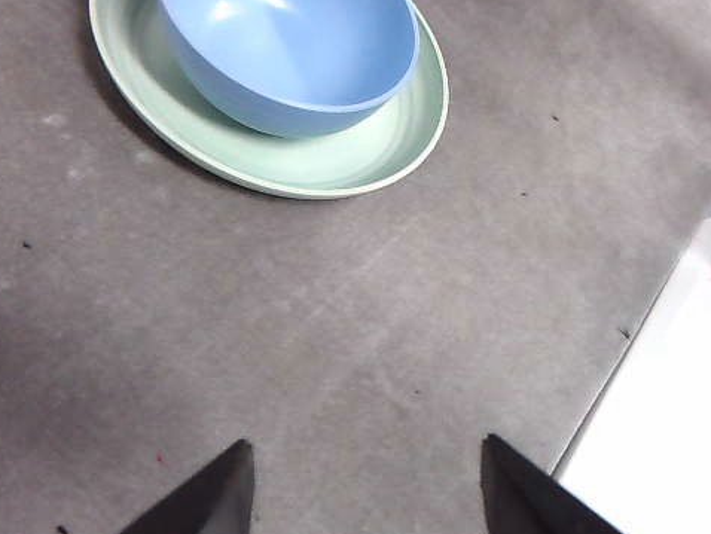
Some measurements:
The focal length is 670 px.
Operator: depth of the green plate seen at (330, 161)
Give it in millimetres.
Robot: 381
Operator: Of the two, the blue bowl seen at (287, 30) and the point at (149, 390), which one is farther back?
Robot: blue bowl seen at (287, 30)
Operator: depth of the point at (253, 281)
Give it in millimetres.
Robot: 333
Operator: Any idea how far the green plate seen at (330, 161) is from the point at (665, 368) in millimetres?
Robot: 238
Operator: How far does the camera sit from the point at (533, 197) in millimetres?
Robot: 434
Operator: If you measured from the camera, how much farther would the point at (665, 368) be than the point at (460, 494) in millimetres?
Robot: 86
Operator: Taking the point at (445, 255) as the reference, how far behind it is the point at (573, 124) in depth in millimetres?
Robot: 97
